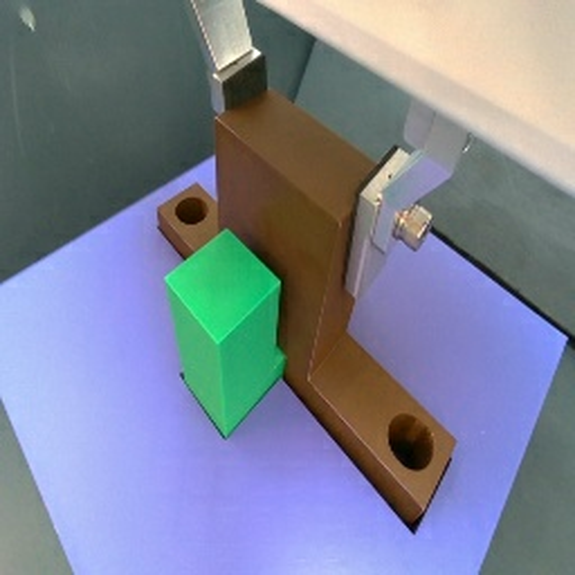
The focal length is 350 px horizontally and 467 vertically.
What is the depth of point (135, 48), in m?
0.267
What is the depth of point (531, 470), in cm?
21.2
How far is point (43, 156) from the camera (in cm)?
24.4
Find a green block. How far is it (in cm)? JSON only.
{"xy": [225, 302], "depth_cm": 12.3}
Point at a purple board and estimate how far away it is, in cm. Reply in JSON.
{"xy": [133, 477], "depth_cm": 14.1}
